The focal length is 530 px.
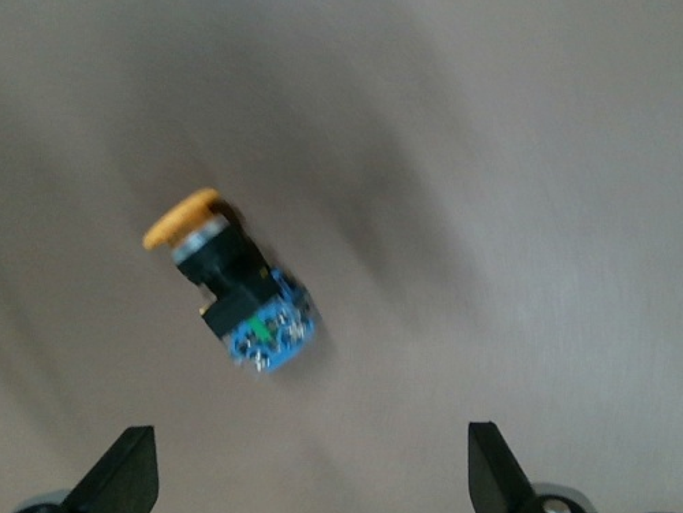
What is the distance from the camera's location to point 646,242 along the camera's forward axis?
0.221 m

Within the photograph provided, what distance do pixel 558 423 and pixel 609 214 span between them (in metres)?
0.097

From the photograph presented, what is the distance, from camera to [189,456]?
267 mm

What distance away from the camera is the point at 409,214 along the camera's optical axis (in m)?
0.232

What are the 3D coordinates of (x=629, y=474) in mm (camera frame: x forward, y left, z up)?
(241, -131, -99)

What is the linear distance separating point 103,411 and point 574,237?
0.240 m

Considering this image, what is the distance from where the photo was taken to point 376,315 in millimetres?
242

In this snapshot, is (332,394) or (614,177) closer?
(614,177)

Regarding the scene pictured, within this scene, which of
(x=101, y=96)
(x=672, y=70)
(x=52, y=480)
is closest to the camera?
(x=672, y=70)

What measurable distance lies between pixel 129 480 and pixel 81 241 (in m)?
0.154

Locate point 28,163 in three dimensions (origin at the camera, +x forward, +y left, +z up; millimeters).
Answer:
(249, 148, 44)

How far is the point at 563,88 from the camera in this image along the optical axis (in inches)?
8.41

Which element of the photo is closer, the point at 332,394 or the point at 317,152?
the point at 317,152

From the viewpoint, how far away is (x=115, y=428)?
0.269 meters

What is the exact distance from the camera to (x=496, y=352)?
23.8 cm

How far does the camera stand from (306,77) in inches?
8.89

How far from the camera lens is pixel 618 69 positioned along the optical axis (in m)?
0.210

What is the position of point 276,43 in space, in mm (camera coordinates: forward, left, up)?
(225, 28, 92)

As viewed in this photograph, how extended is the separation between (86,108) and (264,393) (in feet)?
0.512

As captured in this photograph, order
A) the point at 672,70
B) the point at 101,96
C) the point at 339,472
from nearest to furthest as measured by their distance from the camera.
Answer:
the point at 672,70
the point at 101,96
the point at 339,472

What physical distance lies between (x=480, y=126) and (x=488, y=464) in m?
0.143

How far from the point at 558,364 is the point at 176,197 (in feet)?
0.617

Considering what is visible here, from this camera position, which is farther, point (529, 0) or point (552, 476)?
point (552, 476)
